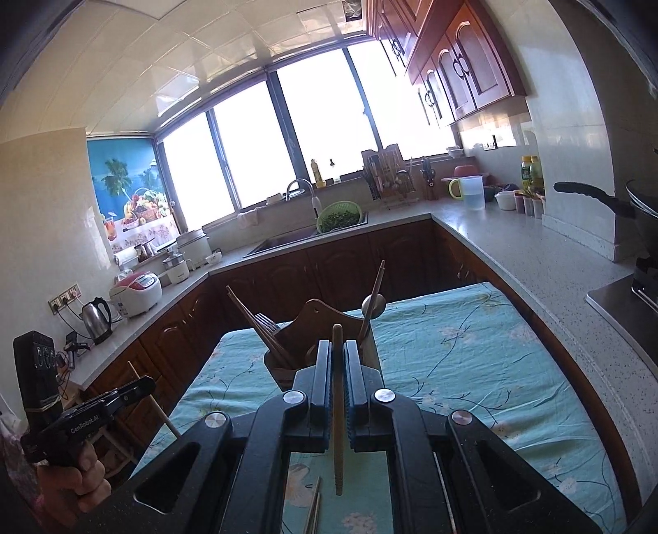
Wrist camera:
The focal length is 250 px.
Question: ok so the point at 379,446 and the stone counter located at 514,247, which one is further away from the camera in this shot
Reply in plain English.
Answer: It would be the stone counter located at 514,247.

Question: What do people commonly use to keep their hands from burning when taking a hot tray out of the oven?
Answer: Oven mitts

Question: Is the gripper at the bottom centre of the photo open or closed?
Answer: It is nearly closed, with its jaws around a thin wooden stick.

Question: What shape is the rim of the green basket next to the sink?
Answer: The rim of the green basket is round.

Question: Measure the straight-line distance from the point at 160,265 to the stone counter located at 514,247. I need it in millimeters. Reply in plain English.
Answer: That's roughly 2054 mm.

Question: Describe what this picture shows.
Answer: A kitchen with dark wooden cabinets, a pale speckled countertop and wide windows, with a black gripper in front of a table covered by a blue-green floral cloth and a wooden holder of utensils.

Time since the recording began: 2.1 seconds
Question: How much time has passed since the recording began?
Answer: 2.1 seconds

